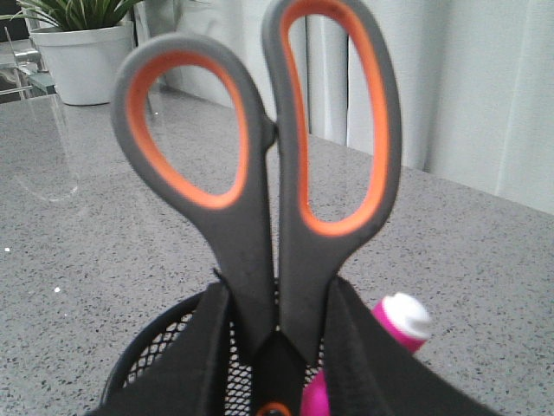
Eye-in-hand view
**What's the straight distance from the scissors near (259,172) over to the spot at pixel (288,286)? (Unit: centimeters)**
2.9

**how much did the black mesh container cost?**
Can't tell its price from a photo.

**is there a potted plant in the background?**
Yes, in a white pot.

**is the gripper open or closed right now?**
It looks closed, with its black fingers around the scissors.

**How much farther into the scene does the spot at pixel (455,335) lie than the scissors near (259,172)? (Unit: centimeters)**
15.8

